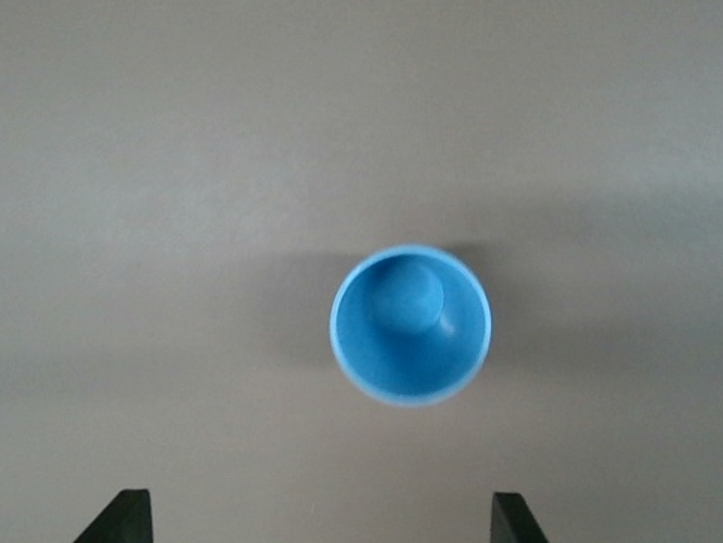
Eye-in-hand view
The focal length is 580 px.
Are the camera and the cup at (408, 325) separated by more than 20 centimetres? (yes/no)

yes

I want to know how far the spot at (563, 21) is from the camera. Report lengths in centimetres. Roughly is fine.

The camera is 38 centimetres from the spot at (563, 21).

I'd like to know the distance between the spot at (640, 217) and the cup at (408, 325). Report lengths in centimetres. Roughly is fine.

~17 centimetres

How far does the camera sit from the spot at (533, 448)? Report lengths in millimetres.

I'd estimate 405 millimetres.

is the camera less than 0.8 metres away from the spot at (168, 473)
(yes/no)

yes

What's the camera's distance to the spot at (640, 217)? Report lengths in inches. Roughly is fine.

Roughly 15 inches.

